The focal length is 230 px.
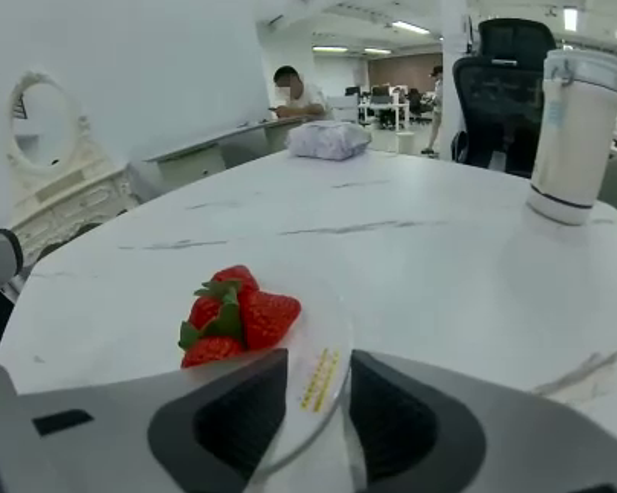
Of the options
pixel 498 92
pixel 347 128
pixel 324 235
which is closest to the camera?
pixel 324 235

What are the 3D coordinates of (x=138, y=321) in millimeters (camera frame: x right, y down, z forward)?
(-143, 64, 165)

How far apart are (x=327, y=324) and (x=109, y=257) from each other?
32.2 centimetres

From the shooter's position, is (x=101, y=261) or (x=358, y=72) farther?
(x=358, y=72)

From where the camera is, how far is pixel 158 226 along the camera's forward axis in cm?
32.5

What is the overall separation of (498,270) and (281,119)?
172.1 centimetres

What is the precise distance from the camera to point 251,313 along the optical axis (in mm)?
132

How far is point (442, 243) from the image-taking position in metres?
0.19

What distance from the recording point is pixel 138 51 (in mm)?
1073

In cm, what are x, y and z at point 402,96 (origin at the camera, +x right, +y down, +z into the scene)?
(251.5, -402.6, 524.4)

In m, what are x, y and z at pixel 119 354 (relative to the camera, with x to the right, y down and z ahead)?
(-0.142, 0.082, 0.138)

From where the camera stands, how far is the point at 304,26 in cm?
374.6

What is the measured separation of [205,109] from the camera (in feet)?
5.02

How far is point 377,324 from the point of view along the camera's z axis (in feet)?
0.45

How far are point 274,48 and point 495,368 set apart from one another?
5.60m

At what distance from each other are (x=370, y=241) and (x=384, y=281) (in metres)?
0.05

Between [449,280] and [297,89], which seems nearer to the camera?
[449,280]

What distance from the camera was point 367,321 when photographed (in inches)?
5.52

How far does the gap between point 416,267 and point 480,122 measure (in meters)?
1.07

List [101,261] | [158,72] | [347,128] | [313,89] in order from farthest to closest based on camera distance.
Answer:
[313,89]
[158,72]
[347,128]
[101,261]

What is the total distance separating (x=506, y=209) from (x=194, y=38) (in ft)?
6.97

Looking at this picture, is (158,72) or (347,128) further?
(158,72)

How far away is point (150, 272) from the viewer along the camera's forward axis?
222mm
